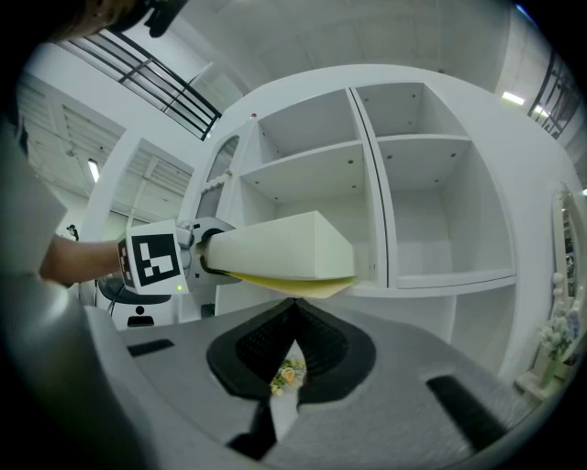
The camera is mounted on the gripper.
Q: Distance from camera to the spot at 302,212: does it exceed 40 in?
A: Nope
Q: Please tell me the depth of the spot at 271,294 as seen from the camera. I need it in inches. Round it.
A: Around 22 in
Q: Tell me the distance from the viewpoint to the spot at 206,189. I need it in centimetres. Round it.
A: Around 52 cm
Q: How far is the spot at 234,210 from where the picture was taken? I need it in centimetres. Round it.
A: Around 42 cm
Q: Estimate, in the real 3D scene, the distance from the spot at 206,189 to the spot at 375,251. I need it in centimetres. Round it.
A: Around 63 cm
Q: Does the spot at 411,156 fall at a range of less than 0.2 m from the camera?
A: Nope
